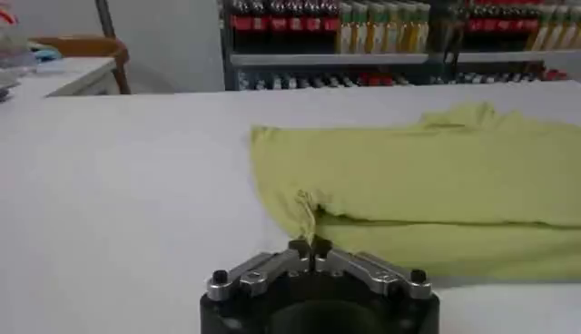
Range to the spot at pixel column 556, row 282?
Approximately 0.224 meters
Can you measure the spot at pixel column 282, row 25 to the spot at pixel column 453, row 225?
Approximately 1.176 meters
The spot at pixel column 282, row 25 is how far from the camera?
Approximately 1.230 meters
Please estimate how far the spot at pixel column 229, row 67 lies from the spot at pixel column 40, row 254.
Approximately 1.054 meters
